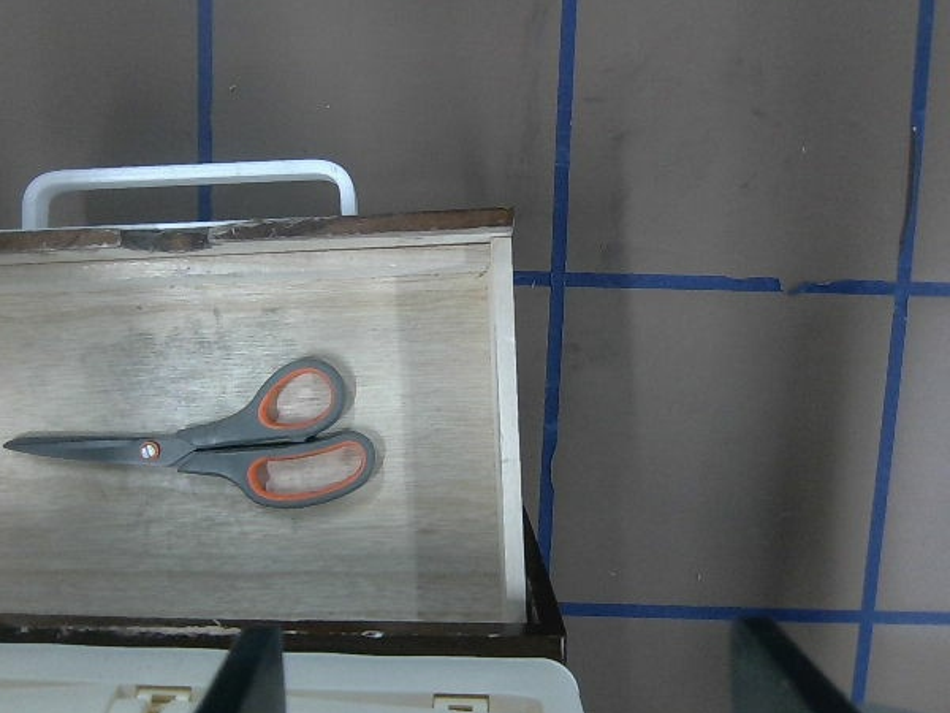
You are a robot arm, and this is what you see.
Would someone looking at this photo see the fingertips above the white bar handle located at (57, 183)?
no
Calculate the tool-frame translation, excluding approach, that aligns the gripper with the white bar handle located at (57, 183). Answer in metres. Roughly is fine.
left: 0.21m; up: 0.13m
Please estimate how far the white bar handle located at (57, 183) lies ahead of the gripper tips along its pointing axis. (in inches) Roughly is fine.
9in
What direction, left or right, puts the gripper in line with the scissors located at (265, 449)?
left
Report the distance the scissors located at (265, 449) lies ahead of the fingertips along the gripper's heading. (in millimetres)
237mm
